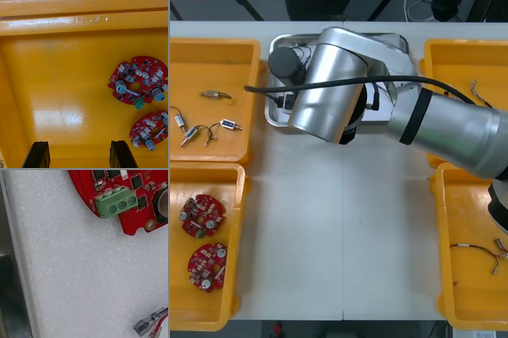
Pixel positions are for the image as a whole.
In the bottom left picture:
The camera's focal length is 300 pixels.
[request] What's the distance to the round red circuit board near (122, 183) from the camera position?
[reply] ~158 mm.
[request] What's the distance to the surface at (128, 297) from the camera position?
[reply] ~188 mm.
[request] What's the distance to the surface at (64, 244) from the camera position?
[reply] ~160 mm.
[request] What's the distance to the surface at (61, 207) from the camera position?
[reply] ~155 mm.
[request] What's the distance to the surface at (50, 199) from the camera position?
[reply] ~151 mm.
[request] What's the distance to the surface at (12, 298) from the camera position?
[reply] ~148 mm.
